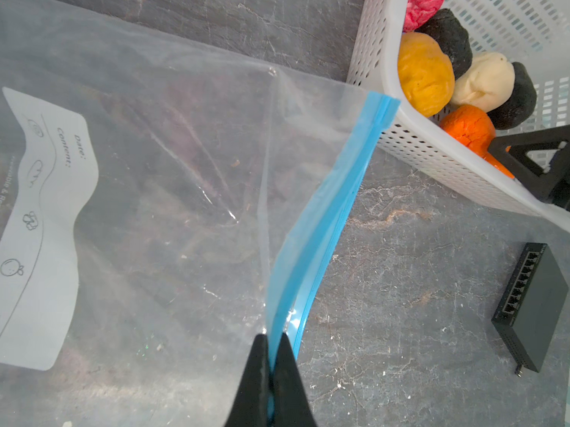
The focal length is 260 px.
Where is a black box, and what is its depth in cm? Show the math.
Pixel: (525, 319)
Edges: (512, 355), (550, 250)
Size in the image = sqrt((550 - 512)^2 + (355 - 250)^2) = 112 px
Physical size: about 16.9 cm
Depth = focal length * physical size / size in the image = 260 * 16.9 / 112 = 39.2 cm
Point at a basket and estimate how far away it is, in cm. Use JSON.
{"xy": [527, 21], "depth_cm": 31.1}
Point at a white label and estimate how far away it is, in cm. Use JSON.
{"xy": [14, 318], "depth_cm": 17.1}
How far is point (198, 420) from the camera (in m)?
0.213
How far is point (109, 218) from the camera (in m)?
0.196
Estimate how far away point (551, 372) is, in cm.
44.4
